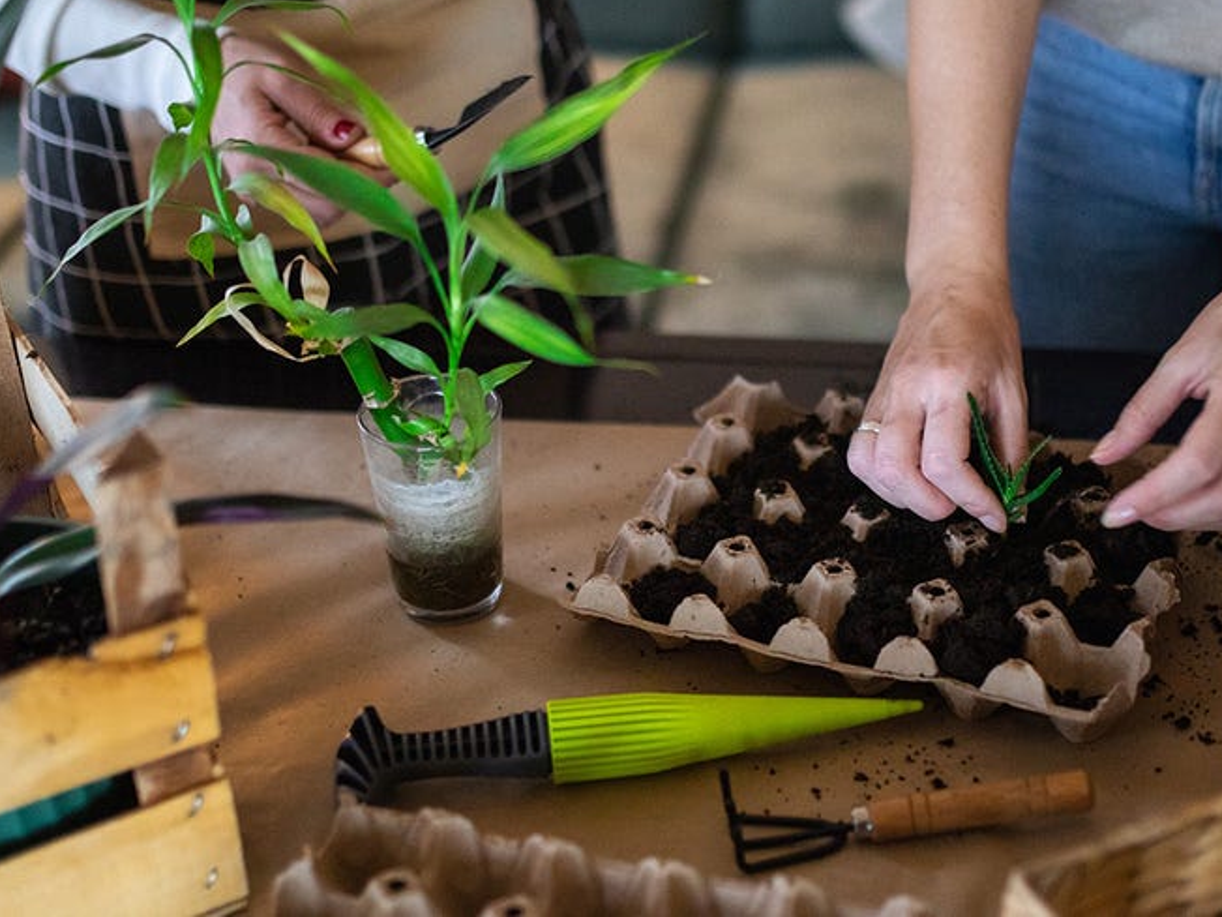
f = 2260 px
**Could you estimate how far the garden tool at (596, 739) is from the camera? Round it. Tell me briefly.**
Close to 101 centimeters.

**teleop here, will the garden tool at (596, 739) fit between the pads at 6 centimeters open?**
Yes.

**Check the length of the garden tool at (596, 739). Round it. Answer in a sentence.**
It's about 26 centimeters long.

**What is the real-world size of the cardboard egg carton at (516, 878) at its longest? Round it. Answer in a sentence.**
I'd say 26 centimeters.

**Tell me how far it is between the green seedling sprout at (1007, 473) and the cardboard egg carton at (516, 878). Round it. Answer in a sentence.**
It's about 35 centimeters.

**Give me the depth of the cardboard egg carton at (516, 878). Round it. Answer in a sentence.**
The camera is 94 centimeters from the cardboard egg carton at (516, 878).

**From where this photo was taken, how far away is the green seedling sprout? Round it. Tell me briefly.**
Looks like 113 centimeters.

